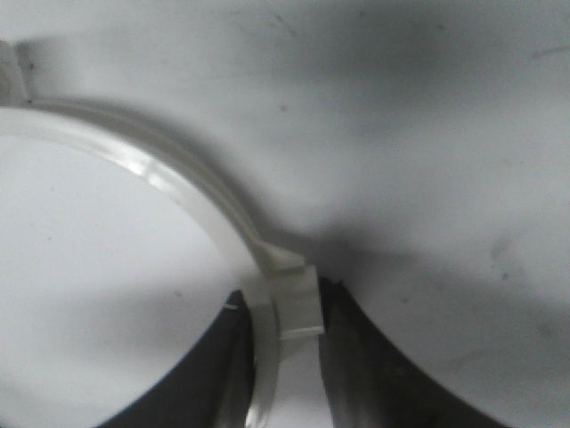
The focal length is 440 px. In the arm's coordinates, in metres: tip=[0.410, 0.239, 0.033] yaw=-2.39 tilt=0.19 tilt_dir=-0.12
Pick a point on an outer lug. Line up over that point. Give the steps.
Outer lug: at (294, 299)
Spot straight below the gripper: (293, 324)
Error right in the picture ≈ 0.000 m
Error up in the picture ≈ 0.008 m
Picture right, in the arm's axes = (cos(yaw), sin(yaw)) = (cos(-2.39), sin(-2.39)) = (-0.731, -0.683)
Picture up, in the arm's axes = (-sin(yaw), cos(yaw)) = (0.683, -0.731)
Move = error right * picture right + error up * picture up = 0.000 * (-0.731, -0.683) + 0.008 * (0.683, -0.731) = (0.005, -0.006) m
Target = tip + move = (0.410, 0.239) + (0.005, -0.006) = (0.415, 0.233) m
Distance to move = sqrt(0.005^2 + (-0.006)^2) = 0.008 m
Lined up already (within 0.02 m)? 0.008 < 0.02, so yes
